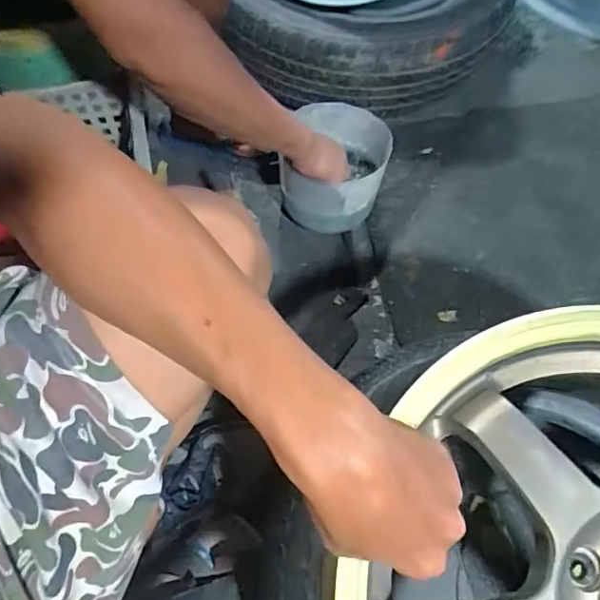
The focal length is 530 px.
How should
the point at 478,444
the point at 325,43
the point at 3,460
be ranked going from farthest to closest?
the point at 325,43 → the point at 478,444 → the point at 3,460

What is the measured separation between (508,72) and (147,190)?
948 millimetres

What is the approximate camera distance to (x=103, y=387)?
12.99 inches

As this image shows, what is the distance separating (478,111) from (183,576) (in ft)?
2.854

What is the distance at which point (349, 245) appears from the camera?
0.836m

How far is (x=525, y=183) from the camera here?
0.886 m

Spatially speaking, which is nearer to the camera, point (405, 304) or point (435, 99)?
point (405, 304)

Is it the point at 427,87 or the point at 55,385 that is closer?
the point at 55,385

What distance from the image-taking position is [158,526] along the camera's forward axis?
0.571m

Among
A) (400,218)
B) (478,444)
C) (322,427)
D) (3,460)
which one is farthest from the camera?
(400,218)

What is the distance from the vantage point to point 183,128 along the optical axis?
0.904 meters

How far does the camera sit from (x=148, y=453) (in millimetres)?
367

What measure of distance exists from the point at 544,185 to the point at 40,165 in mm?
829

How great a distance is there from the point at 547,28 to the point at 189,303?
1.080 m

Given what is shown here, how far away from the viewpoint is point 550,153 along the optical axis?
0.913m

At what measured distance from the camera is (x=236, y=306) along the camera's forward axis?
270mm

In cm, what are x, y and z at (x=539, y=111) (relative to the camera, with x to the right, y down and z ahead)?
(43.2, -34.1, 95.5)

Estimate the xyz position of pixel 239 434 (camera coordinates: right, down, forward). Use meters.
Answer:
(-0.075, 0.163, 0.649)

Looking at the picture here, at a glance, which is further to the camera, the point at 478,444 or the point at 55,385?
the point at 478,444

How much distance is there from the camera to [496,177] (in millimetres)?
895

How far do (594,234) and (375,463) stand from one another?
77.0 centimetres

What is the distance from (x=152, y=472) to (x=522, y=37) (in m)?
1.037

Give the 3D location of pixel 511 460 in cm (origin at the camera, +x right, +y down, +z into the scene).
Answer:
(15.3, 11.6, 38.9)
